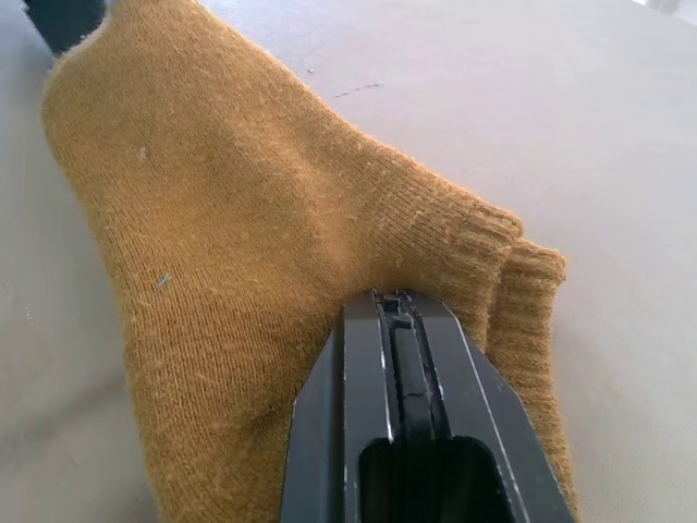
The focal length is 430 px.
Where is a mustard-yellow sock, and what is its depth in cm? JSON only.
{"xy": [243, 209], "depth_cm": 10.7}
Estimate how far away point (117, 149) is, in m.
0.116
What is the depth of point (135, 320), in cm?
8.8
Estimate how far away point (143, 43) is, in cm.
12.3
